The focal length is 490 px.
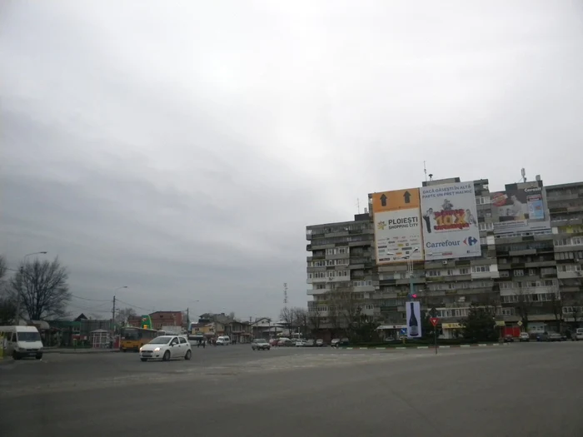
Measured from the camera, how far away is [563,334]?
7450 centimetres

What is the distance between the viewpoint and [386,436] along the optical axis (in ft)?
24.9

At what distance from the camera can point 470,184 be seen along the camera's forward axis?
59.7 metres

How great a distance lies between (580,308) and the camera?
76.0 m

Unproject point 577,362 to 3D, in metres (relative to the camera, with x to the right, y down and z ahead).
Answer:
(12.30, 6.19, 21.14)

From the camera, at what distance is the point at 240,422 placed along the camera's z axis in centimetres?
867

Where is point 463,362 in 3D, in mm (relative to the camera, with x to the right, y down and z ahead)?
(8153, 6830, 23312)

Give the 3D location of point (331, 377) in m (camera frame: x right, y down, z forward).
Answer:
(1.38, 5.53, 17.11)

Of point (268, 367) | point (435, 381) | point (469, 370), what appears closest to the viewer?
point (435, 381)

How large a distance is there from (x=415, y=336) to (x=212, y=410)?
47621 mm

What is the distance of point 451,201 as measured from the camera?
59531mm

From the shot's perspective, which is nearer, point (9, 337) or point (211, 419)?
point (211, 419)

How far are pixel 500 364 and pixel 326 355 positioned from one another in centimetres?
1928

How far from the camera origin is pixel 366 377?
1703cm

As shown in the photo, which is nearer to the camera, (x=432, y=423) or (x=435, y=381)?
(x=432, y=423)

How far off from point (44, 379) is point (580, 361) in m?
21.7

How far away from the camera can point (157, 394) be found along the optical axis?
1255 cm

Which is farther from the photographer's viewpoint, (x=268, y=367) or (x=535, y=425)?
(x=268, y=367)

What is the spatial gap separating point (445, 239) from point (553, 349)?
82.7ft

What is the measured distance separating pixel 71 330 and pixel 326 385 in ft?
233

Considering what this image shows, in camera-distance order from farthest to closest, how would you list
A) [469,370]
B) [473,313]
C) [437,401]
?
[473,313]
[469,370]
[437,401]

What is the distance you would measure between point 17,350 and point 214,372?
19.4 meters

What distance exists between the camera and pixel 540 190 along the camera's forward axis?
7112 cm
